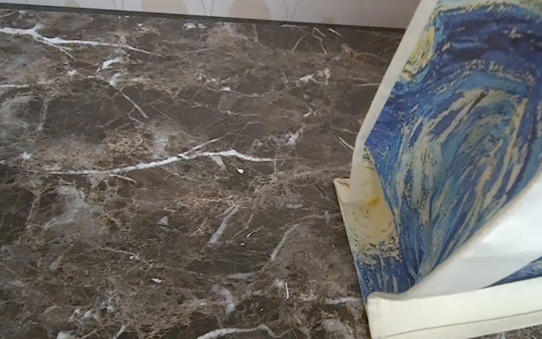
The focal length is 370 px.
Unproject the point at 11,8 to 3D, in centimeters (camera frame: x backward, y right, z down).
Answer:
(-46.3, -29.9, -17.2)

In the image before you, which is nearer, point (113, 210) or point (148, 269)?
point (148, 269)

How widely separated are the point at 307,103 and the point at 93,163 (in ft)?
0.732

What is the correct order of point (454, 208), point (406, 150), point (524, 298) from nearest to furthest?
point (454, 208) → point (406, 150) → point (524, 298)

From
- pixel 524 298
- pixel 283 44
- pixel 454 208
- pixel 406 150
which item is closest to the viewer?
pixel 454 208

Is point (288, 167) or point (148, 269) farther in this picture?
point (288, 167)

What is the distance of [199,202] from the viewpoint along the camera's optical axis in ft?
1.096

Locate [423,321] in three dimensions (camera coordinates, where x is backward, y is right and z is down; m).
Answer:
(-0.282, 0.123, 0.116)

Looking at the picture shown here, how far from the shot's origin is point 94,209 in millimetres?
320

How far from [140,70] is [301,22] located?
9.59 inches

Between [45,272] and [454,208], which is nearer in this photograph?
[454,208]

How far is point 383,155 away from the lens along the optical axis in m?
0.263

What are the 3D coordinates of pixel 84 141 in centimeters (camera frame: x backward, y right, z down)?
(-36.0, -17.3, -2.3)

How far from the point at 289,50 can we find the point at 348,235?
24.5cm

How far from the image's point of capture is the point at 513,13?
0.548 ft

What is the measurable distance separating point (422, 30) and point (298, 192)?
0.584ft

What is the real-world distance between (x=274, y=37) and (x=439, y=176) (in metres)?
0.326

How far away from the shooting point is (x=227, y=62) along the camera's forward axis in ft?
1.458

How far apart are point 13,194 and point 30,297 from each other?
0.090 meters

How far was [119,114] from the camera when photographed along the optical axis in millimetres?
383

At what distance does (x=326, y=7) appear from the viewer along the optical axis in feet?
1.746

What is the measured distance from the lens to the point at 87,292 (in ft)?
0.920

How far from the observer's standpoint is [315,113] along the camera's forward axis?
411mm
